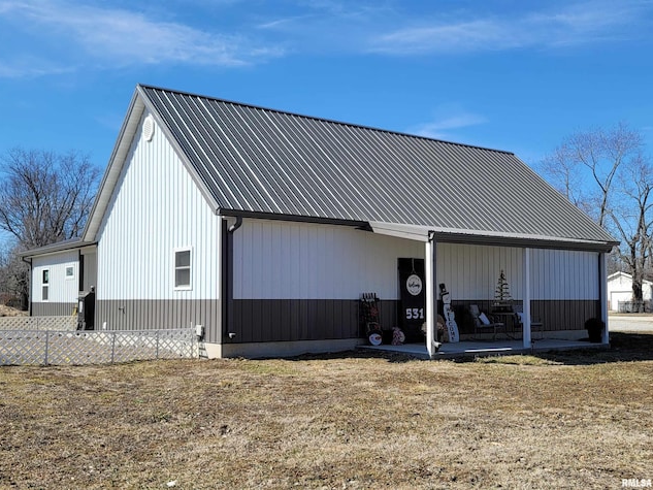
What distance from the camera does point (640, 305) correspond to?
165ft

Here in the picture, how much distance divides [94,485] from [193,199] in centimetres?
962

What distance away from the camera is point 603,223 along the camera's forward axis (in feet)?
162

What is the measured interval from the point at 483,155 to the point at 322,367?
483 inches

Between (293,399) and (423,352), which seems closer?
(293,399)

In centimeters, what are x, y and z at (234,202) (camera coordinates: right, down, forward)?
(-174, -80, 1328)

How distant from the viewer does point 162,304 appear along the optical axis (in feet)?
50.4

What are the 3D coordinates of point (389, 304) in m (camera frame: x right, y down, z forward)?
(1.40, 1.34, 15.64)

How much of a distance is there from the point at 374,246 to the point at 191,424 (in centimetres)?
872

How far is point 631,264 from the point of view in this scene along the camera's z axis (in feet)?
165

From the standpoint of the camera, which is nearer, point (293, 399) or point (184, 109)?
point (293, 399)

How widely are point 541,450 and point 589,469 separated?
66cm

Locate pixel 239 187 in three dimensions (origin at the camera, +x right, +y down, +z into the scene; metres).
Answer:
(-1.73, -1.16, 14.01)

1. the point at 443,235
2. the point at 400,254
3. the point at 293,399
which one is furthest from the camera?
the point at 400,254

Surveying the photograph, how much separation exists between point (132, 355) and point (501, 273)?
9203 millimetres

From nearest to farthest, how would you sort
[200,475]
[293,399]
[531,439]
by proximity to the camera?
1. [200,475]
2. [531,439]
3. [293,399]

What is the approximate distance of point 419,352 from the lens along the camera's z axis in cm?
1374

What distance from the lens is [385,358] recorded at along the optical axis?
13495 millimetres

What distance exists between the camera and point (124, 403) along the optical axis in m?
8.49

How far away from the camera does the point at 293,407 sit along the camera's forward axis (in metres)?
8.30

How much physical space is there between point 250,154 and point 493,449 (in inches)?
417

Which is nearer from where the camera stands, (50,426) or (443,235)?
(50,426)

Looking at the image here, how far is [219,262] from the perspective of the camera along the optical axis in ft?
43.7
